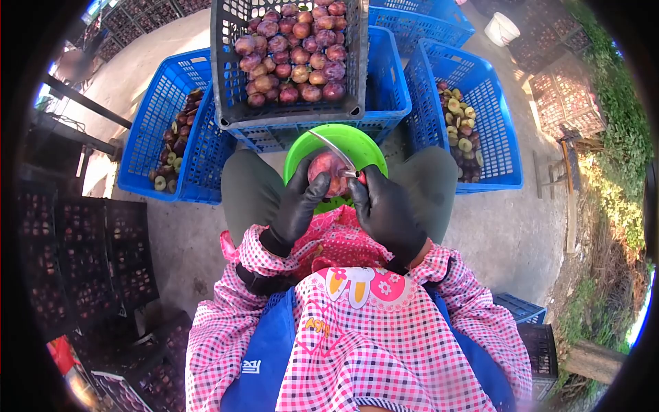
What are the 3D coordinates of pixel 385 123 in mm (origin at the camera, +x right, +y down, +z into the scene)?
(134, -257, 565)

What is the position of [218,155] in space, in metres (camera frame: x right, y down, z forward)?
(-0.433, -0.203, 0.646)

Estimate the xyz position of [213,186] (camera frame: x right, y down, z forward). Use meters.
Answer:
(-0.452, -0.090, 0.655)

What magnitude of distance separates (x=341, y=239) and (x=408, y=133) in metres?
0.554

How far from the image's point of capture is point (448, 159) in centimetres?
40.2

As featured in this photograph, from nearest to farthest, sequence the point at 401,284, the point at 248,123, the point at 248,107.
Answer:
1. the point at 401,284
2. the point at 248,123
3. the point at 248,107

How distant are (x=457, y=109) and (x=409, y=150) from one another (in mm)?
300

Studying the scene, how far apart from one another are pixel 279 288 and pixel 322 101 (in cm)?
53.0

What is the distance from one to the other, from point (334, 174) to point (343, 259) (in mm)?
147

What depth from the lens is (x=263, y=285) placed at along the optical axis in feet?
1.017

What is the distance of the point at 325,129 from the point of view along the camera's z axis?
1.757 ft

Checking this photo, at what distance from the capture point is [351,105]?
44.3cm

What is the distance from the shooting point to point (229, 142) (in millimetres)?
710

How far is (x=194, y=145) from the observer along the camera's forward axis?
1.614 ft

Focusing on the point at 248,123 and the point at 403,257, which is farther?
the point at 248,123

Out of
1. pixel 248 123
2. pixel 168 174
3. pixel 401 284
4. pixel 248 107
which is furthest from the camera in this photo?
pixel 168 174

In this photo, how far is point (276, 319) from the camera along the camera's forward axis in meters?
0.227

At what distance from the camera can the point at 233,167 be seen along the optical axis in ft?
1.340

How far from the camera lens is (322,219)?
0.434 m

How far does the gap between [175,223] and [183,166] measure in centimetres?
44.8

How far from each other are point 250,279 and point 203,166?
1.538 feet

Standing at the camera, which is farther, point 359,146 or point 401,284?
point 359,146
